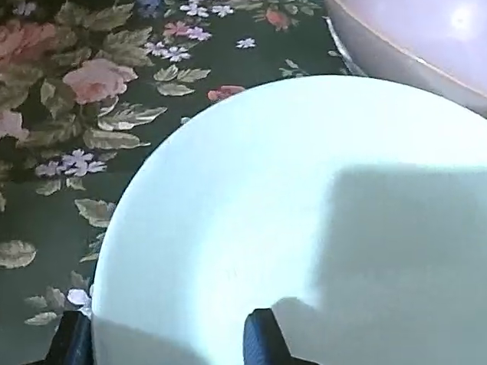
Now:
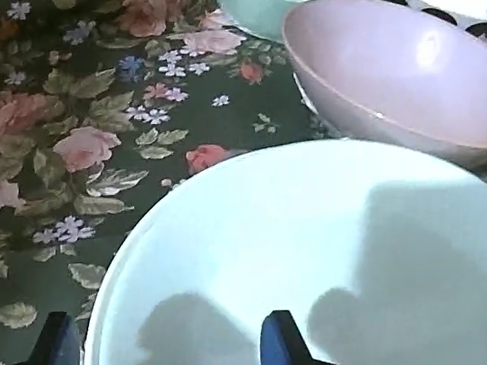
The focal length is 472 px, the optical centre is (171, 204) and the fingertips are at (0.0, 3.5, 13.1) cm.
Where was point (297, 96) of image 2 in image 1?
[329, 43]
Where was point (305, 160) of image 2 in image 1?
[338, 95]
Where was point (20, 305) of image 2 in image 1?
[17, 243]
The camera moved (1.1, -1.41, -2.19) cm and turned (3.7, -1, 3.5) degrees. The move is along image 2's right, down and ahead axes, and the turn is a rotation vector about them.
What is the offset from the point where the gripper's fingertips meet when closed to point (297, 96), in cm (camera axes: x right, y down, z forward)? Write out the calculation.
Match in image 1: (329, 43)
Lens distortion: too large to triangulate
Depth by eye ≈ 28.8 cm
Right of the camera ≈ 8.1 cm
Down from the camera ≈ -6.9 cm
From the fingertips = (right, down, depth) - fingertips = (8.1, -6.9, 28.8) - (0.0, 3.5, 13.1) = (8.1, -10.4, 15.7) cm
Between the fingers? no
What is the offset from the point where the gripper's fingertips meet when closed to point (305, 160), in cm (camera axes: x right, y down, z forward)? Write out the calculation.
Match in image 1: (338, 95)
Lens distortion: too large to triangulate
Depth by eye ≈ 18.3 cm
Right of the camera ≈ 5.4 cm
Down from the camera ≈ -1.7 cm
From the fingertips = (right, down, depth) - fingertips = (5.4, -1.7, 18.3) - (0.0, 3.5, 13.1) = (5.4, -5.2, 5.2) cm
Between the fingers? no
